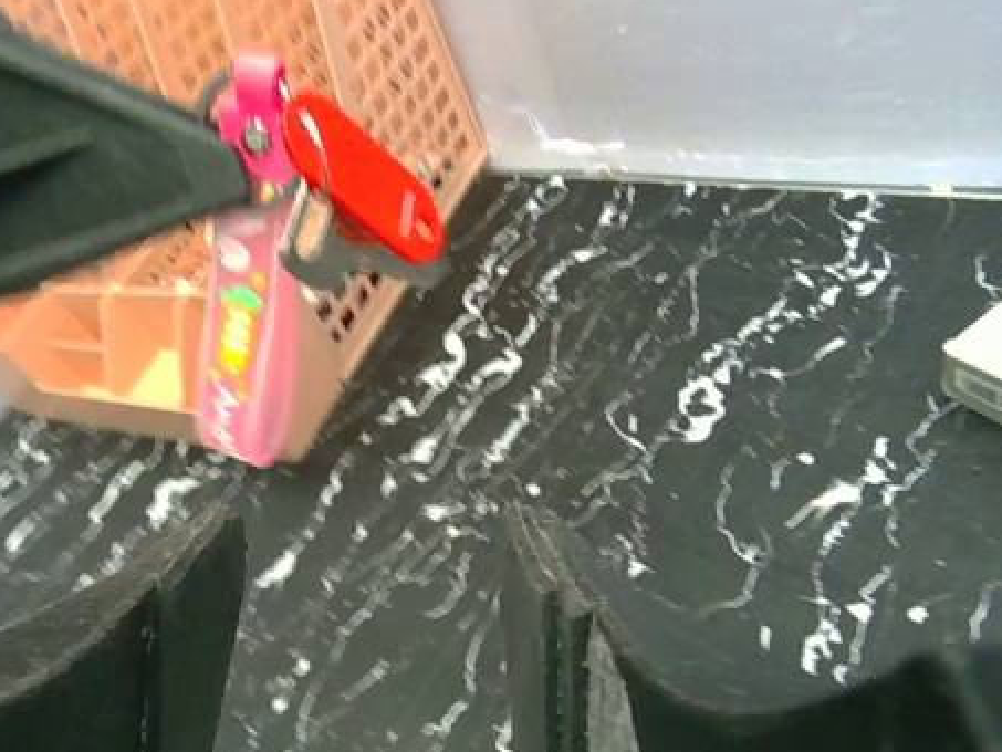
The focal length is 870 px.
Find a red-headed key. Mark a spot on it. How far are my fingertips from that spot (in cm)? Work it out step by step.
Where the fingertips would meet: at (370, 520), depth: about 14.9 cm
Red-headed key: at (335, 153), depth: about 18.1 cm
Ahead = object depth - fingertip depth = 18.1 - 14.9 = 3.2 cm
Right of the fingertips: about -0.9 cm
Down from the fingertips: about -7.2 cm
Distance = sqrt(ahead^2 + right^2 + down^2) = sqrt(3.2^2 + (-0.9)^2 + (-7.2)^2) = 7.9 cm
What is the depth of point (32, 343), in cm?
65.3
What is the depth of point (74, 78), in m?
0.183
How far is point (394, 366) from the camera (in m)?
0.581
